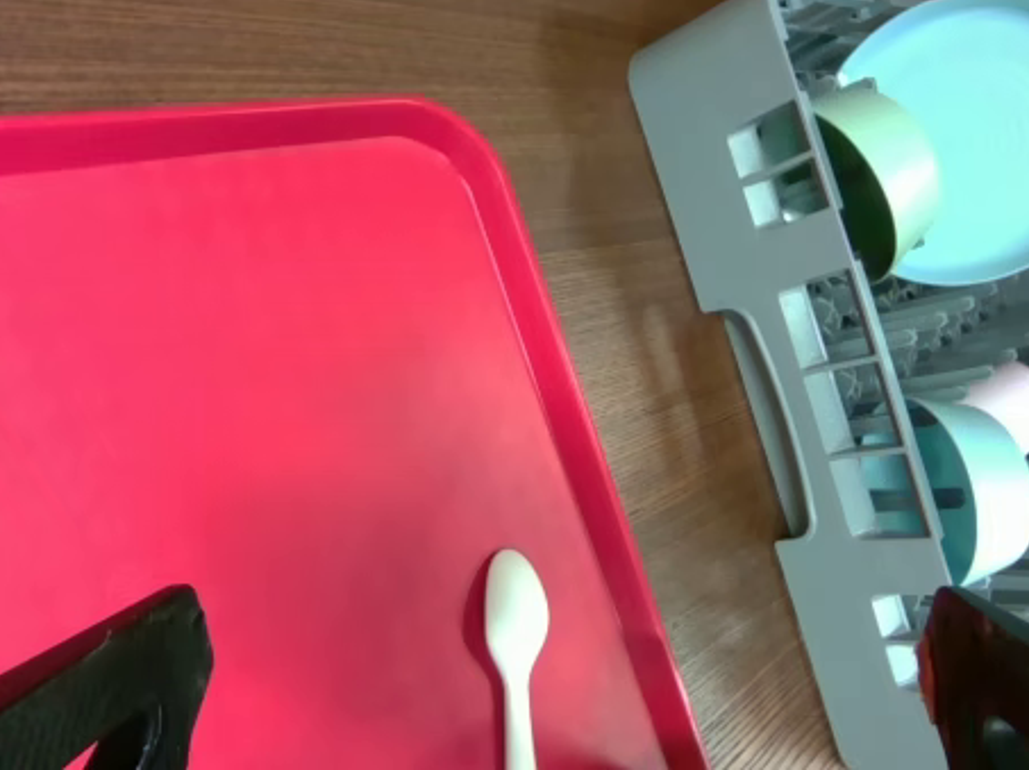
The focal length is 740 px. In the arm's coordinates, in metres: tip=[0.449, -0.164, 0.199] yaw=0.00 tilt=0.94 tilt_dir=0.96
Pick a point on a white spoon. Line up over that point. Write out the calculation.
White spoon: at (516, 607)
Going straight down, the gripper lands at: (195, 578)
Error right in the image ≈ 0.130 m
Error up in the image ≈ -0.012 m
Image right, in the arm's axes = (cos(yaw), sin(yaw)) = (cos(0.00), sin(0.00)) = (1.000, 0.000)
Image up, in the arm's axes = (-sin(yaw), cos(yaw)) = (0.000, 1.000)
Move = error right × image right + error up × image up = 0.130 × (1.000, 0.000) + (-0.012) × (0.000, 1.000) = (0.130, -0.012) m
Goal = tip + move = (0.449, -0.164) + (0.130, -0.012) = (0.579, -0.176) m
Length of the move = √(0.130² + (-0.012)²) = 0.131 m
Already lined up (within 0.02 m)? 0.131 ≥ 0.02, so no
